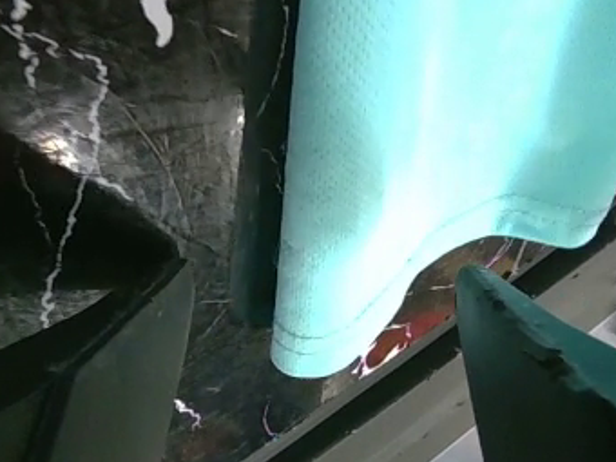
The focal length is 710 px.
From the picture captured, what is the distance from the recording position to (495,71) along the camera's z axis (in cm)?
17.0

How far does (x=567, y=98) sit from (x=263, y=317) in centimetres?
10.4

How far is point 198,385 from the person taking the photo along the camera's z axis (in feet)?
0.63

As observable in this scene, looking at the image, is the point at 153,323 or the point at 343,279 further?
the point at 343,279

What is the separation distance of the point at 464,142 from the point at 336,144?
59 mm

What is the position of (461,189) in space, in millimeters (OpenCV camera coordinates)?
(44, -12, 200)

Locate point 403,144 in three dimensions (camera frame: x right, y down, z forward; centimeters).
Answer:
(2.1, -1.9, 15.4)

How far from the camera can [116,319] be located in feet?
0.36

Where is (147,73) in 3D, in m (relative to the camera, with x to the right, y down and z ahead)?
(-0.026, -0.025, 0.113)

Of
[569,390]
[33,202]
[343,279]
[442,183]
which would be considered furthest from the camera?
[442,183]

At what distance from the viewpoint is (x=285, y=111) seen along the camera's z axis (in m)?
0.14

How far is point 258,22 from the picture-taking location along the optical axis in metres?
0.12

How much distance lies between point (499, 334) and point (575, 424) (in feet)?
0.11

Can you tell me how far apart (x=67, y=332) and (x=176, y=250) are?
48 mm

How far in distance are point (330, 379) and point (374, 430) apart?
0.260ft

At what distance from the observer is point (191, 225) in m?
0.15

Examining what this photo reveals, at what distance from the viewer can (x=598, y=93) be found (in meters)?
0.19

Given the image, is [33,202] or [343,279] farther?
[343,279]

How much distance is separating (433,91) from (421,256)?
6.2 cm

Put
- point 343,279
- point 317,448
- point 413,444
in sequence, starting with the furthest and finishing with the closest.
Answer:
point 413,444 > point 317,448 > point 343,279

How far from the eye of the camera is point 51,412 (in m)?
0.08

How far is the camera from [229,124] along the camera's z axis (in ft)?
0.43

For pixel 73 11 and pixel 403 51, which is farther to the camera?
pixel 403 51
